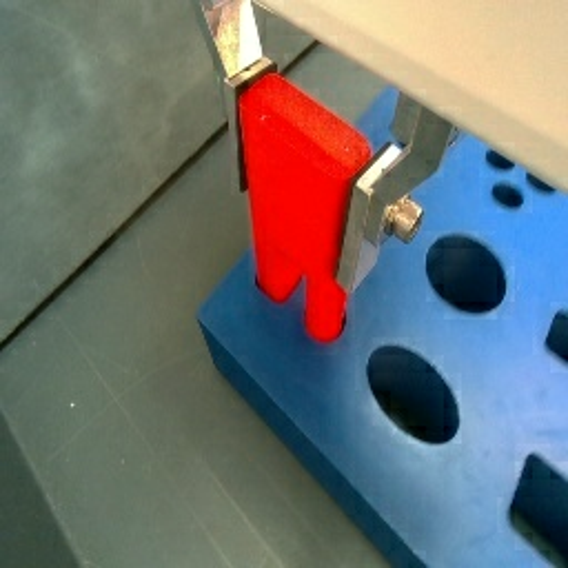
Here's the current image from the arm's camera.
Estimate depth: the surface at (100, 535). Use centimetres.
19.6 centimetres
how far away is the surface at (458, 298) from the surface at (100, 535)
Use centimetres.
24.9 centimetres
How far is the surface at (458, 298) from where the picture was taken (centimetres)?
23.6 centimetres
